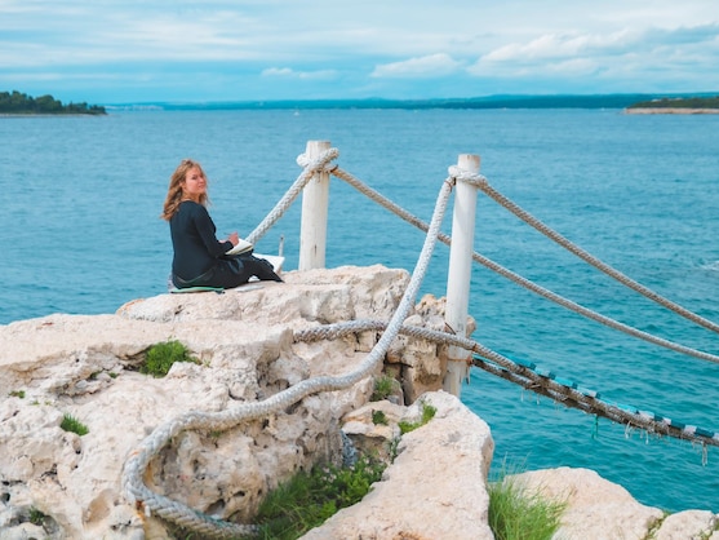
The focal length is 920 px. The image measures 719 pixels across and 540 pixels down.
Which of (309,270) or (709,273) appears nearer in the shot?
(309,270)

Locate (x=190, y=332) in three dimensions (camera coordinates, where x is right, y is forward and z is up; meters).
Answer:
(-1.09, 5.94, -0.40)

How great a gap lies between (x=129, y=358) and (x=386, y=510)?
73.3 inches

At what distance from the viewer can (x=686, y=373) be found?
16.6m

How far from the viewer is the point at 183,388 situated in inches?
211

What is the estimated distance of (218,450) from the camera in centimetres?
498

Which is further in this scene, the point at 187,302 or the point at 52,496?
the point at 187,302

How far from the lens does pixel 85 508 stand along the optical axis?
14.8 ft

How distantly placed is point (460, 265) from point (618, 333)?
1172cm

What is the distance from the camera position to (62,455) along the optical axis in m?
4.77

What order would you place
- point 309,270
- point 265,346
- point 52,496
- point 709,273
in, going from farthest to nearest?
point 709,273 → point 309,270 → point 265,346 → point 52,496

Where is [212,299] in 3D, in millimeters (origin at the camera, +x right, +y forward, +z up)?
(-1166, 7295, -230)

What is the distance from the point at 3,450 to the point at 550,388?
5327 millimetres

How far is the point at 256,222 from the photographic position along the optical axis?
3509cm

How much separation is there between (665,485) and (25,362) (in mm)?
9271

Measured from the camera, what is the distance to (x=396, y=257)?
27674mm

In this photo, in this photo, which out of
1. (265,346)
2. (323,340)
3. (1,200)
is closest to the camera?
(265,346)

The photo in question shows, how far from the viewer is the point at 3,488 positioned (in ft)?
15.7

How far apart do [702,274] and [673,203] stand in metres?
19.1

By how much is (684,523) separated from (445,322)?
280cm

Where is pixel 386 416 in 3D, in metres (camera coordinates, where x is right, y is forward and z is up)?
(0.20, 6.64, -1.06)

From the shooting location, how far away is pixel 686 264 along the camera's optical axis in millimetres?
27281

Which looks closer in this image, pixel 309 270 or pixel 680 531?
pixel 680 531
